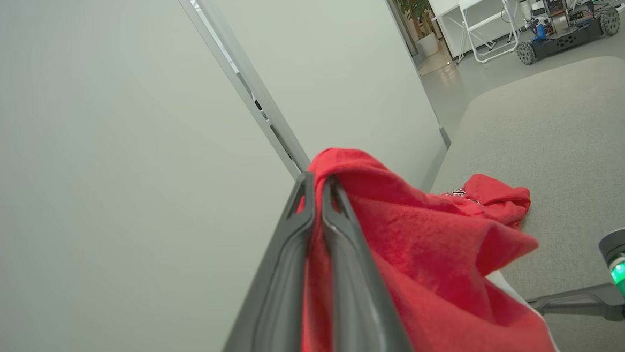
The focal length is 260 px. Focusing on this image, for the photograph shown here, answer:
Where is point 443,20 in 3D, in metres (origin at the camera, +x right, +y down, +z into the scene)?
(1.616, -1.920, 3.191)

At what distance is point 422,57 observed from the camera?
13.316 feet

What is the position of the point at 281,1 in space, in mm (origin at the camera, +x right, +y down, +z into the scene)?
(-93, -524, 780)

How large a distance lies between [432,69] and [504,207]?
3.850 metres

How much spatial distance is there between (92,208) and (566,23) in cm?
283.1

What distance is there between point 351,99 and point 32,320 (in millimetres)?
968

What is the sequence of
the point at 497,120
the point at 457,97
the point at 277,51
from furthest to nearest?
the point at 457,97
the point at 497,120
the point at 277,51

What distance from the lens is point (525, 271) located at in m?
0.423

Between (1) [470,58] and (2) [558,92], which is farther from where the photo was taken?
(1) [470,58]

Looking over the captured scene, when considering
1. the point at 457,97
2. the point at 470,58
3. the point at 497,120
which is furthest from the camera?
the point at 470,58

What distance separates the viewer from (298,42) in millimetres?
810

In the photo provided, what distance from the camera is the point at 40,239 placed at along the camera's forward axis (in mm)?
388

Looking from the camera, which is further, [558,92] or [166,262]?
[558,92]

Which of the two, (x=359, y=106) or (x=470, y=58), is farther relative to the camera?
(x=470, y=58)

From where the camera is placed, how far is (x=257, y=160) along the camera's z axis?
2.234 feet

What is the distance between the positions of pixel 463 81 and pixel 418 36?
1750 mm

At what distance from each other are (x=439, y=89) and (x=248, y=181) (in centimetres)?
282.8

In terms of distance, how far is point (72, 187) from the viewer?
42.5cm

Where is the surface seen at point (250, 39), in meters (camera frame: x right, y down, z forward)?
(-0.165, -0.363, 0.694)

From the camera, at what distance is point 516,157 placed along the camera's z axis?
2.167ft

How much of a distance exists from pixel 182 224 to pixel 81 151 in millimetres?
222

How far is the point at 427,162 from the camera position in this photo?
1257 millimetres

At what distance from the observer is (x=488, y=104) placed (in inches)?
41.41
